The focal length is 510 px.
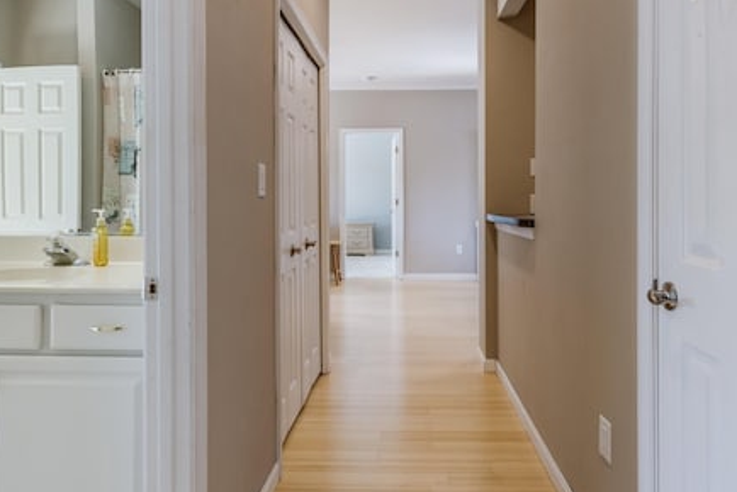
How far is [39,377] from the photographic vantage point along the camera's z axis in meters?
1.54

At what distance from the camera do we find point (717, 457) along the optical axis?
98cm

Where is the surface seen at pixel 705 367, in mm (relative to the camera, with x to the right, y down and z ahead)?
(677, 241, 1011)

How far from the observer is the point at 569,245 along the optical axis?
1.81 m

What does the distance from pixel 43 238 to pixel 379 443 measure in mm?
1680

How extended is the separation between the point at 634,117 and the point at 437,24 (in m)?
3.61

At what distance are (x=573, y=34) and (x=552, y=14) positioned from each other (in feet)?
1.01

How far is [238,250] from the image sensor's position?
5.45 feet

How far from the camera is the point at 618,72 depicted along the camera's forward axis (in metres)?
1.33

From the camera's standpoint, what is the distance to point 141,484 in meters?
1.51

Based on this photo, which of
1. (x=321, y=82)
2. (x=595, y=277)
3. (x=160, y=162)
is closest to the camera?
(x=160, y=162)

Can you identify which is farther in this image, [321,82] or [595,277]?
[321,82]

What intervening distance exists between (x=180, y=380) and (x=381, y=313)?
13.1 feet

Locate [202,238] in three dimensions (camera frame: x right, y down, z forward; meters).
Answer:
(-0.42, -0.02, 1.35)

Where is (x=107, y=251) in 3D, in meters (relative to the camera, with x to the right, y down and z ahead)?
(-1.00, 0.02, 2.05)

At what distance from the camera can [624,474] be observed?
1382mm

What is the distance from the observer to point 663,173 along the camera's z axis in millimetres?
1120

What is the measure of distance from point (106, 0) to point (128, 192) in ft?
2.60

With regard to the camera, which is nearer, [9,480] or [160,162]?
[160,162]

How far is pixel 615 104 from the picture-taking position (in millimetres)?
1355

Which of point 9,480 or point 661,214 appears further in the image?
point 9,480

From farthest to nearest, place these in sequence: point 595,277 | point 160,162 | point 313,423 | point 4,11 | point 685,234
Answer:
point 313,423, point 4,11, point 595,277, point 160,162, point 685,234

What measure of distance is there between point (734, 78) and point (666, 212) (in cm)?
33
